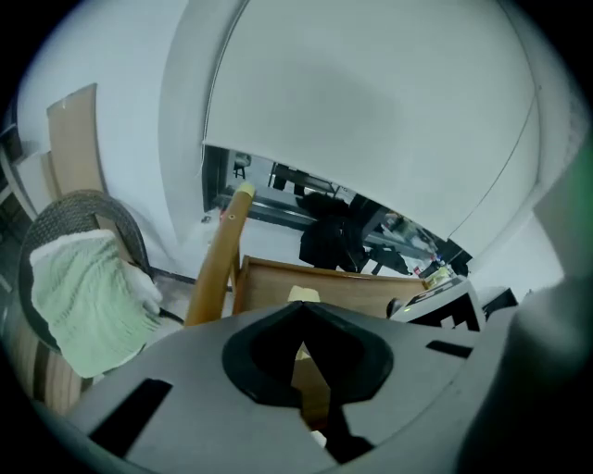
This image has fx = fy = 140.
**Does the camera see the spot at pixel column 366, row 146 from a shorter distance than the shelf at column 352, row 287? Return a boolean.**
false

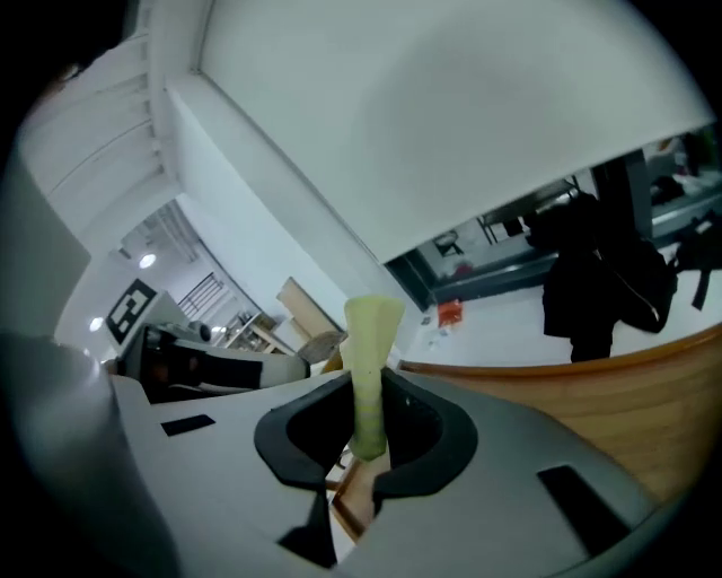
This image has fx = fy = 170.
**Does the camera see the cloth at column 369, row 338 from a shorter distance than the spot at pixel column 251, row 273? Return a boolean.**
true

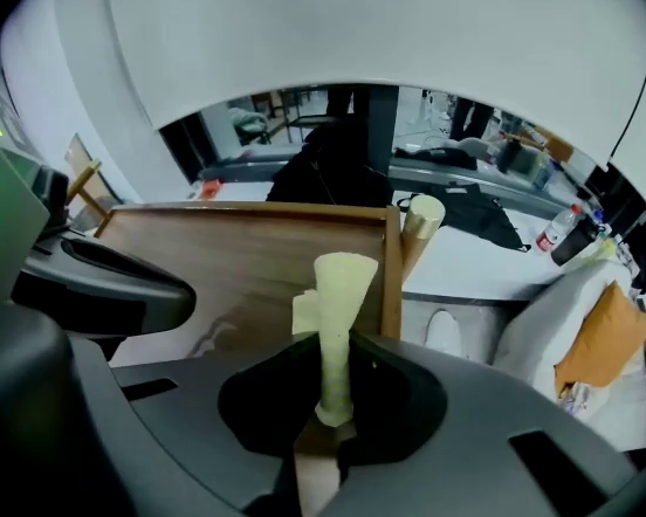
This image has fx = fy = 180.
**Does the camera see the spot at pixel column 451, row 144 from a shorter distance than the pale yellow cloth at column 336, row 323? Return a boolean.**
false

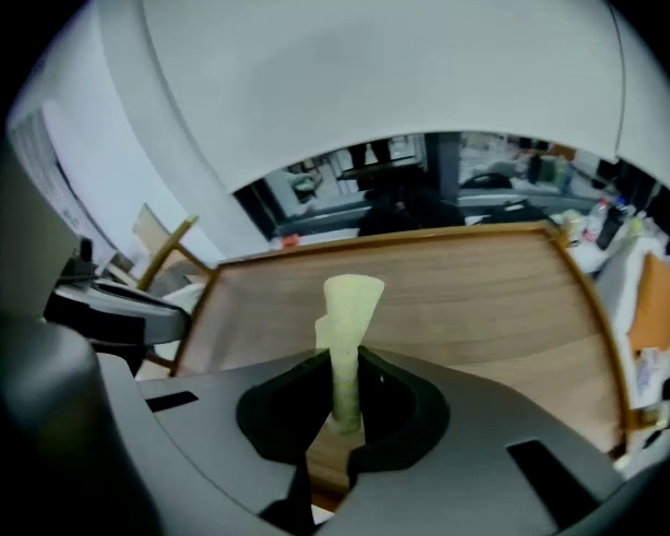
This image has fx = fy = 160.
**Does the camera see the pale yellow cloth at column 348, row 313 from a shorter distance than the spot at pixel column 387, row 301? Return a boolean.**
true

